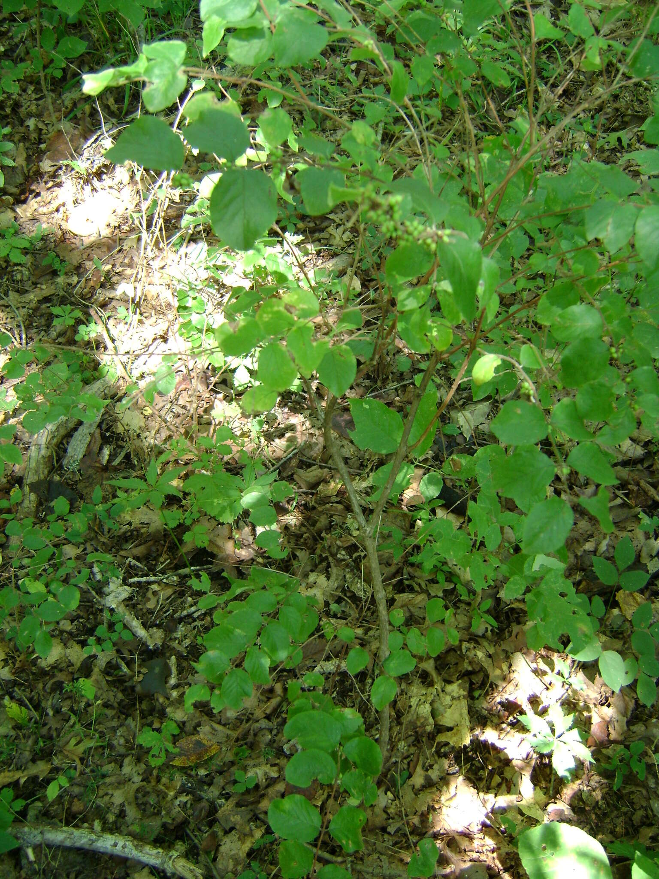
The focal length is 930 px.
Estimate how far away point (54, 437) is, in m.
1.073
